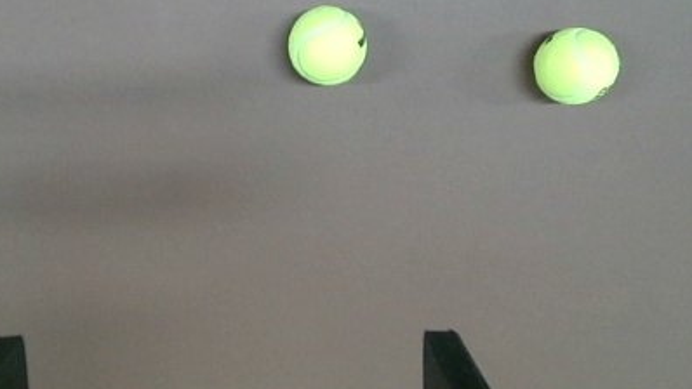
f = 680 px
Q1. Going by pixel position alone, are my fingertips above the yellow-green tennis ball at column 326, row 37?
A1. No

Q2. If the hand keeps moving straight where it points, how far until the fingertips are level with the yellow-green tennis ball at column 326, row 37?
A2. ~40 centimeters

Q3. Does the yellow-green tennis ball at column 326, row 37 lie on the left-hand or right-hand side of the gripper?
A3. Right

